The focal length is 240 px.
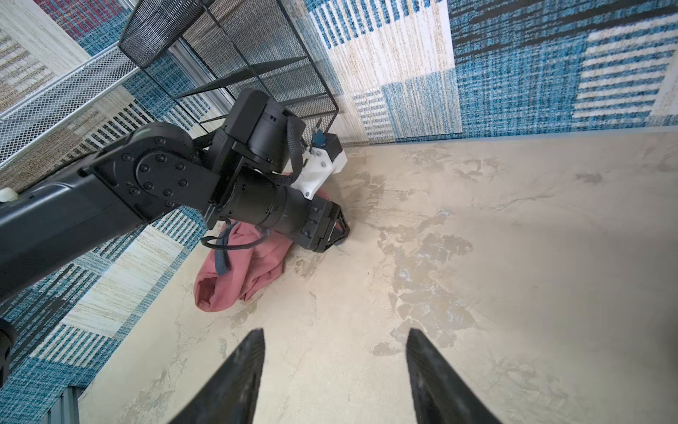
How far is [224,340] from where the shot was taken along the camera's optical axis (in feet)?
1.32

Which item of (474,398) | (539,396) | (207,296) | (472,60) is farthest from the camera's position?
(207,296)

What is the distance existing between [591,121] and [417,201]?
24.9 centimetres

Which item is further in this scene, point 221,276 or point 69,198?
point 221,276

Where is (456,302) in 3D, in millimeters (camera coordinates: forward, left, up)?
(271, -138, -99)

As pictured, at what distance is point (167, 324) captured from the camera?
504 mm

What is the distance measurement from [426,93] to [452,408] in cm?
44.2

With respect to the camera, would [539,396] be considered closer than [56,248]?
No

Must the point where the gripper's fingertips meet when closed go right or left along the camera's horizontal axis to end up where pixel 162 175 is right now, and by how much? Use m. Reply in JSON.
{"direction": "left", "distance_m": 0.138}

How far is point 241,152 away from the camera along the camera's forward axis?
0.757 feet

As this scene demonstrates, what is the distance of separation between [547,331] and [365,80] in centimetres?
42.9

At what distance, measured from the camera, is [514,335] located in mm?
231

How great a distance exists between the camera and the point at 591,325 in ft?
0.69

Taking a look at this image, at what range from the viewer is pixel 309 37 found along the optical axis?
44.2 cm

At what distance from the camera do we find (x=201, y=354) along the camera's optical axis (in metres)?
0.41

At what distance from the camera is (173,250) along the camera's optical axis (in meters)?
0.68

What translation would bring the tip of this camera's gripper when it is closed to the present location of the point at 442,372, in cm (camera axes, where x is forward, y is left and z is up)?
(-2.4, -3.3, 0.5)

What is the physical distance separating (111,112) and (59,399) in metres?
0.62

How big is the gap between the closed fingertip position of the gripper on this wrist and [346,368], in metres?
0.23

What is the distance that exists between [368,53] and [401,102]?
0.10 metres

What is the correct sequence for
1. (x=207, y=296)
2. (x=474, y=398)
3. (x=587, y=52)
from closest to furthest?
(x=474, y=398) → (x=587, y=52) → (x=207, y=296)

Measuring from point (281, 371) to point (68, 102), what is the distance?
2.079 ft

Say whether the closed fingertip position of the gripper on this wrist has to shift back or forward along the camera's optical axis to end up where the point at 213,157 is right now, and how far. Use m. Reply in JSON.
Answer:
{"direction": "forward", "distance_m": 0.133}

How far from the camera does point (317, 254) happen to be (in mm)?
415

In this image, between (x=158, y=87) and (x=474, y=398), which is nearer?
(x=474, y=398)

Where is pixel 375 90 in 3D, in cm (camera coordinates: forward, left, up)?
(45.7, -7.8, 21.2)

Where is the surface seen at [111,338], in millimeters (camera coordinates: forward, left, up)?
(594, 560, -303)
